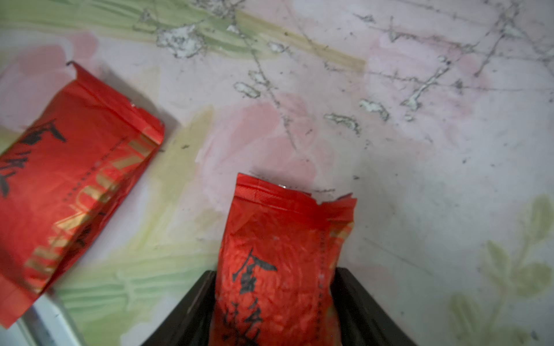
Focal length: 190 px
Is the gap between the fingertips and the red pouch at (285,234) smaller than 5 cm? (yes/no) yes
